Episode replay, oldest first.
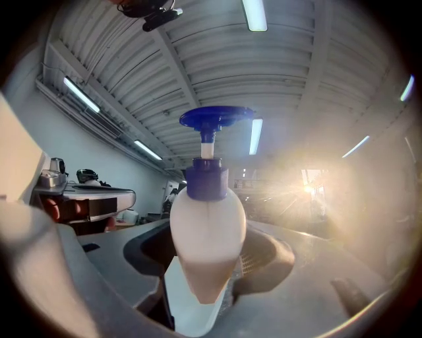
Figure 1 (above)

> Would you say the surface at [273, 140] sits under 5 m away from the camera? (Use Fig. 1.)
yes
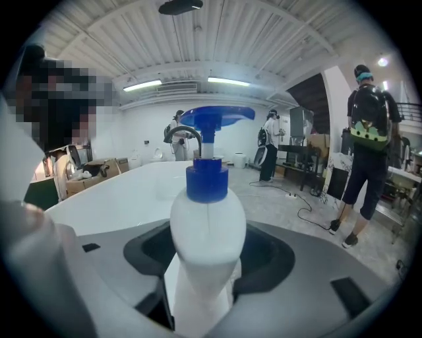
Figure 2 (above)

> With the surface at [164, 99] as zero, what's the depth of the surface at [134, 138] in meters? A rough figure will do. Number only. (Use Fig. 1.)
1.2
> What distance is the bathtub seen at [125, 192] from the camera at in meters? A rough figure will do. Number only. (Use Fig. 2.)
0.7
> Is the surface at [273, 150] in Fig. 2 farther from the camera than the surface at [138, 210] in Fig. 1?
no
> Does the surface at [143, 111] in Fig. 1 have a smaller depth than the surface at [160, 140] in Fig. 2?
yes
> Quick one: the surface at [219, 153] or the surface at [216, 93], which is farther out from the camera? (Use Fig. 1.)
surface at [219, 153]
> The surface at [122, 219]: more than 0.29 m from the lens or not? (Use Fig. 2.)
yes
